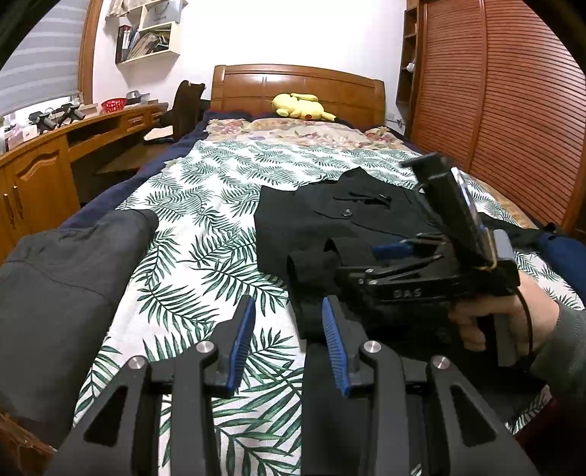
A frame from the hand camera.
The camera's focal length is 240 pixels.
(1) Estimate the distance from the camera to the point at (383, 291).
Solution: around 16.7 cm
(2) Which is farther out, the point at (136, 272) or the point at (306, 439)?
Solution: the point at (136, 272)
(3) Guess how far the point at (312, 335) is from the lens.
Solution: around 20.8 cm
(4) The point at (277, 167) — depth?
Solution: around 72.2 cm
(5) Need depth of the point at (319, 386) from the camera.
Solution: around 16.2 cm
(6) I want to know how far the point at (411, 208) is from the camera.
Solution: around 52.0 cm
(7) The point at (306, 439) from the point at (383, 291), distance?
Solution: around 12.7 cm
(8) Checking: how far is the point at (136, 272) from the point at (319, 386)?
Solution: around 25.5 cm
